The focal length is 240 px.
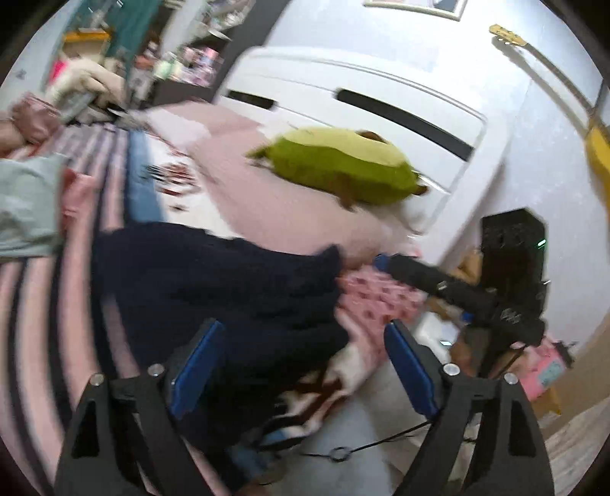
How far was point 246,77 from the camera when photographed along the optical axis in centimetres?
101.4

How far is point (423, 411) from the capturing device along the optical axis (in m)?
0.063

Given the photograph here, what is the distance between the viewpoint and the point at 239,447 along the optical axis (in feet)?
0.544

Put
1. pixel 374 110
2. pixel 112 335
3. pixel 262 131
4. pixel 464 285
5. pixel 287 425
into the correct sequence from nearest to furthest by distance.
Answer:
pixel 464 285
pixel 112 335
pixel 287 425
pixel 374 110
pixel 262 131

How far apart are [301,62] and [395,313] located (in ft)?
3.576

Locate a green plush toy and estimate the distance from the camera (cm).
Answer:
(343, 168), 45.8 cm

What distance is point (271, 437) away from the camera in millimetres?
190

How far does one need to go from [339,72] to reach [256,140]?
454 millimetres

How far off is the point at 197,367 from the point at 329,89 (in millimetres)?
969

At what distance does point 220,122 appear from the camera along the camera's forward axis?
2.651ft

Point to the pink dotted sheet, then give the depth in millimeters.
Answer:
(378, 298), 430 millimeters

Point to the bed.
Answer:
[34,305]

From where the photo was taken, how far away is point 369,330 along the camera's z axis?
0.360 metres

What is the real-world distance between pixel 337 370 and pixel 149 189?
0.539 metres

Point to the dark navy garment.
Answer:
(214, 282)

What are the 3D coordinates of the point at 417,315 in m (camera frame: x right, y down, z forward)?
(0.253, 0.128, 0.468)

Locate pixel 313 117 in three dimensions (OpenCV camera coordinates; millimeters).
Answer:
(39, -544, 787)

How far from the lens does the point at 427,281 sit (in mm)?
140

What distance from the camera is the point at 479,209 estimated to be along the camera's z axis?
1.764 feet

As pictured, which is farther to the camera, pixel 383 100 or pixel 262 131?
pixel 262 131

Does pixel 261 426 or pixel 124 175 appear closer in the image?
pixel 261 426
